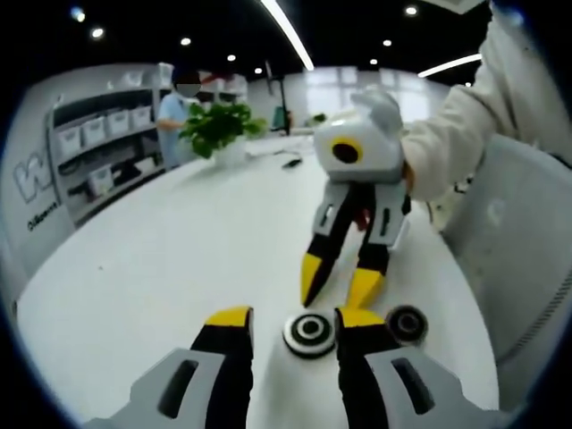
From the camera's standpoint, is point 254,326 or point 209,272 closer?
point 254,326

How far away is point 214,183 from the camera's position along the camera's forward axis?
57.2cm

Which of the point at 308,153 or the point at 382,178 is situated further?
the point at 308,153

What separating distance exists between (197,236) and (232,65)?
521.0 cm

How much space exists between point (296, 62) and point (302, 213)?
18.088 ft

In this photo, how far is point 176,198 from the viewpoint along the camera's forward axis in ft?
1.632

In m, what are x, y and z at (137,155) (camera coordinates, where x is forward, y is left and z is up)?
(1.924, 2.163, 0.894)

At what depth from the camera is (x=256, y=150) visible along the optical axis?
42.62 inches

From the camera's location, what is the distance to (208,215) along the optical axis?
36.4 centimetres

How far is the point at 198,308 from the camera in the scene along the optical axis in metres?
0.170

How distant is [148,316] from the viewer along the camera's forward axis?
152mm

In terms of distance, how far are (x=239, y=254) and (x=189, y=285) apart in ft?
0.265

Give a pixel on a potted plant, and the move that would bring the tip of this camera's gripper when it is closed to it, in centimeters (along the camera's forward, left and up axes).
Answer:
(215,125), offset (50.2, 28.6, 41.3)

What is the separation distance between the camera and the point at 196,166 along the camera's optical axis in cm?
94.2

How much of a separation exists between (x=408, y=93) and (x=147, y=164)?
5960 mm

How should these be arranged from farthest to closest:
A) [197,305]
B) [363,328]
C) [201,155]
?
[201,155], [197,305], [363,328]

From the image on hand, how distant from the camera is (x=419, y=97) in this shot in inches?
138.10

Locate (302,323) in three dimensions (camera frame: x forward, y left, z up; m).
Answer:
(0.131, -0.009, -0.080)
